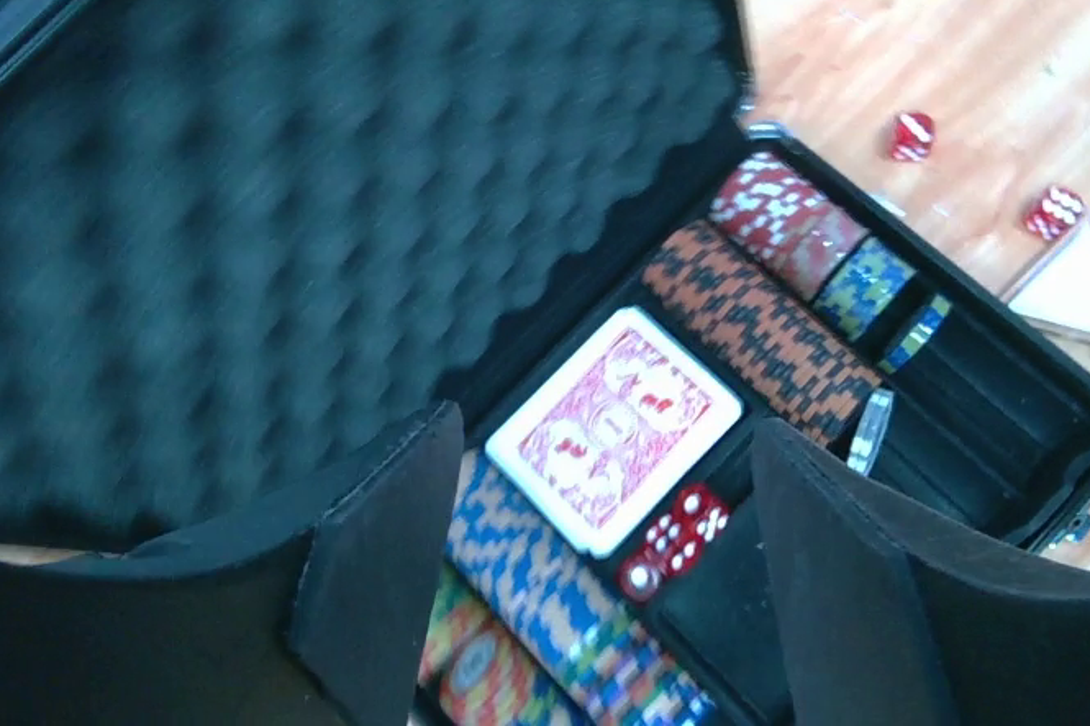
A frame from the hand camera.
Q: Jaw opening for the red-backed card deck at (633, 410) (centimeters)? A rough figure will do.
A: 9 cm
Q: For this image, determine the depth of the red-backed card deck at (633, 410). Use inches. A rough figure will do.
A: 12 in
